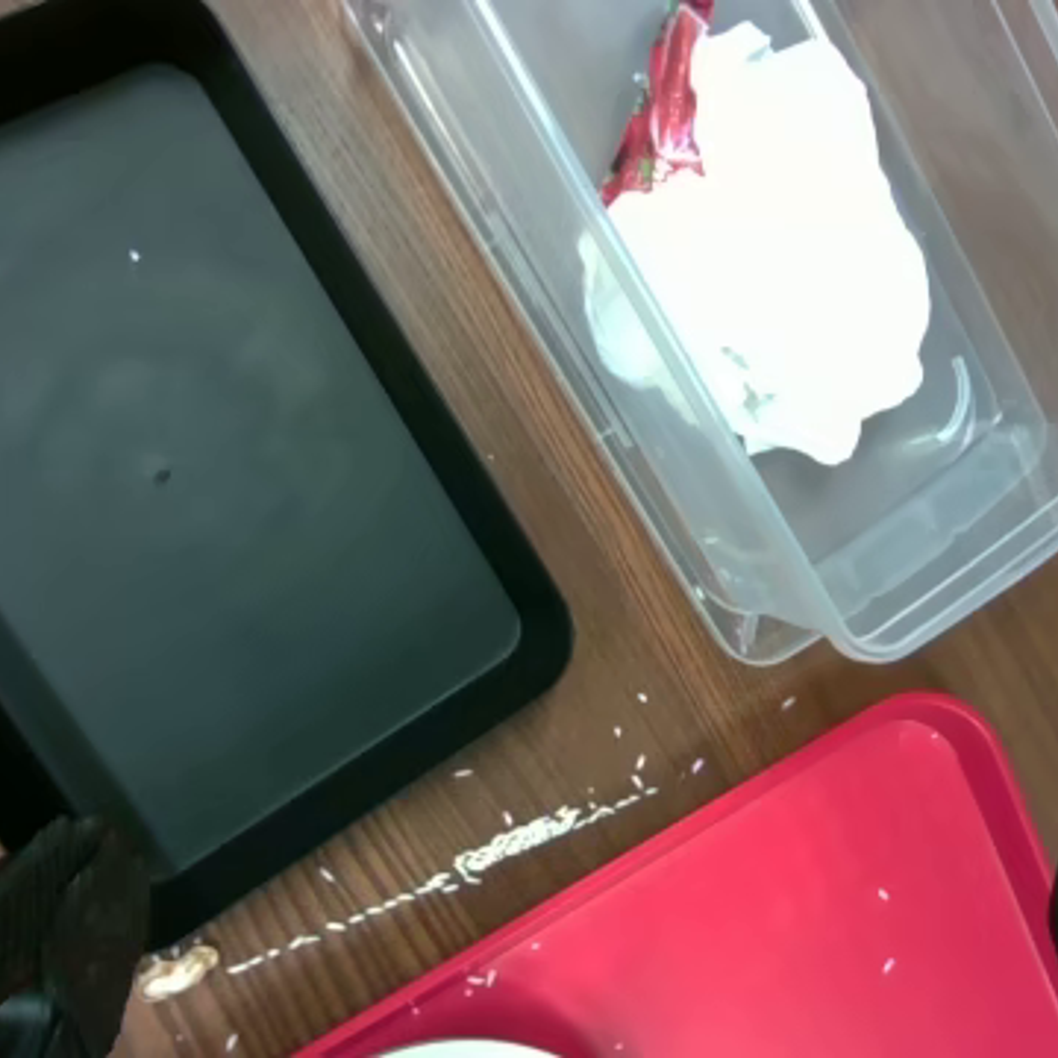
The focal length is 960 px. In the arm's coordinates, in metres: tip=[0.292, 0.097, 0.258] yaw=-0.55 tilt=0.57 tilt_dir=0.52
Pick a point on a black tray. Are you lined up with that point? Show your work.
Black tray: at (39, 365)
Where the gripper would land: (375, 648)
Gap right in the image ≈ -0.114 m
Gap up in the image ≈ 0.096 m
Image right, in the arm's axes = (cos(yaw), sin(yaw)) = (cos(-0.55), sin(-0.55)) = (0.853, -0.523)
Image up, in the arm's axes = (-sin(yaw), cos(yaw)) = (0.523, 0.853)
Move = gap right × image right + gap up × image up = -0.114 × (0.853, -0.523) + 0.096 × (0.523, 0.853) = (-0.047, 0.142) m
New position = tip + move = (0.292, 0.097) + (-0.047, 0.142) = (0.245, 0.239) m
Length of the move = √((-0.047)² + 0.142²) = 0.150 m
Lined up (within 0.02 m)? 0.150 ≥ 0.02, so no
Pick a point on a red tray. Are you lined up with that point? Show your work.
Red tray: at (821, 921)
Where the gripper would land: (375, 648)
Gap right in the image ≈ 0.187 m
Gap up in the image ≈ -0.119 m
Image right, in the arm's axes = (cos(yaw), sin(yaw)) = (cos(-0.55), sin(-0.55)) = (0.853, -0.523)
Image up, in the arm's axes = (-sin(yaw), cos(yaw)) = (0.523, 0.853)
Move = gap right × image right + gap up × image up = 0.187 × (0.853, -0.523) + (-0.119) × (0.523, 0.853) = (0.097, -0.199) m
New position = tip + move = (0.292, 0.097) + (0.097, -0.199) = (0.389, -0.102) m
Length of the move = √(0.097² + (-0.199)²) = 0.221 m
Lined up (within 0.02 m)? 0.221 ≥ 0.02, so no
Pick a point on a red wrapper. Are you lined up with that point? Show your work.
Red wrapper: at (659, 151)
Where the gripper would land: (375, 648)
Gap right in the image ≈ 0.098 m
Gap up in the image ≈ 0.188 m
Image right, in the arm's axes = (cos(yaw), sin(yaw)) = (cos(-0.55), sin(-0.55)) = (0.853, -0.523)
Image up, in the arm's axes = (-sin(yaw), cos(yaw)) = (0.523, 0.853)
Move = gap right × image right + gap up × image up = 0.098 × (0.853, -0.523) + 0.188 × (0.523, 0.853) = (0.182, 0.109) m
New position = tip + move = (0.292, 0.097) + (0.182, 0.109) = (0.474, 0.206) m
Length of the move = √(0.182² + 0.109²) = 0.212 m
Lined up (within 0.02 m)? 0.212 ≥ 0.02, so no
